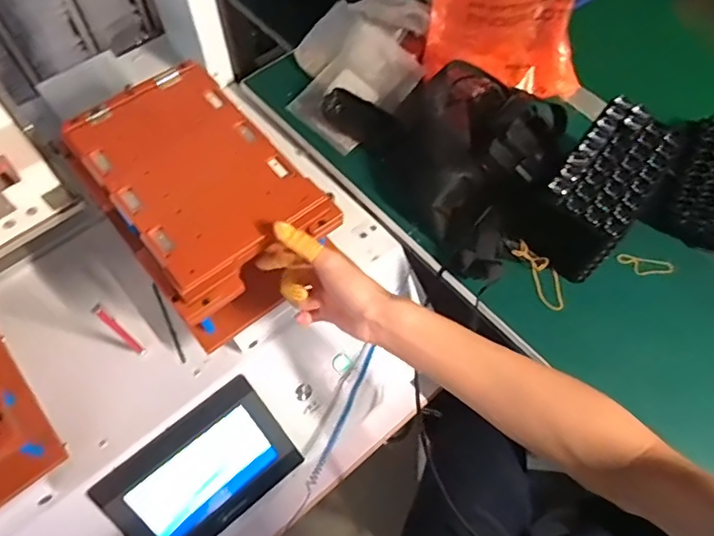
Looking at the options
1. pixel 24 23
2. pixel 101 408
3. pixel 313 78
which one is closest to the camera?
pixel 101 408

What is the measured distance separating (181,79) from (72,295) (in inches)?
11.64

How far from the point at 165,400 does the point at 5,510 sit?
17.6cm

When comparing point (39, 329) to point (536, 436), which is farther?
point (39, 329)

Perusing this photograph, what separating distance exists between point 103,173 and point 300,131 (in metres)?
0.300

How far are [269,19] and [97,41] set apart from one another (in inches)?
19.94

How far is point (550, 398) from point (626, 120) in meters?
0.367

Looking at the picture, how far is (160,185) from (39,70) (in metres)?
1.086

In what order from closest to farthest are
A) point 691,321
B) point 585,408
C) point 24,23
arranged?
point 585,408 → point 691,321 → point 24,23

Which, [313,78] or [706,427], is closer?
[706,427]

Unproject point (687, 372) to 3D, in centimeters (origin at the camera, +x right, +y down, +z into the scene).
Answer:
(41.0, 13.0, 67.7)

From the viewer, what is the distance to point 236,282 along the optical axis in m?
0.535

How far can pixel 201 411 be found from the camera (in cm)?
62.4

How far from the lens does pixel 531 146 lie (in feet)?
2.283

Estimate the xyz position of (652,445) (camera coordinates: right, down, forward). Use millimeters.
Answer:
(235, 141, 434)

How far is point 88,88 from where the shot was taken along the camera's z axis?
2.608 ft

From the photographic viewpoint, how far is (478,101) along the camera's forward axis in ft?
2.546

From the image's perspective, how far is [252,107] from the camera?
31.58 inches

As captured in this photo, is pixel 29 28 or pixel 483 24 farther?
pixel 29 28

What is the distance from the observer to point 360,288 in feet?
1.644

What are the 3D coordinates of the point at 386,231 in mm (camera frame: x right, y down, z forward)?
(39, -49, 719)

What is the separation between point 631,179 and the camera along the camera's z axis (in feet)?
2.013

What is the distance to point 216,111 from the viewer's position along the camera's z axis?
58.8cm
